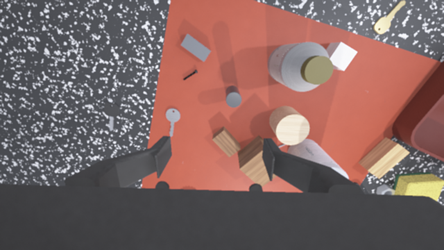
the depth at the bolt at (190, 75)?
32.2 cm
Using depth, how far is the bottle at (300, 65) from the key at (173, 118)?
23.1 cm
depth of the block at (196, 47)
29.9 cm
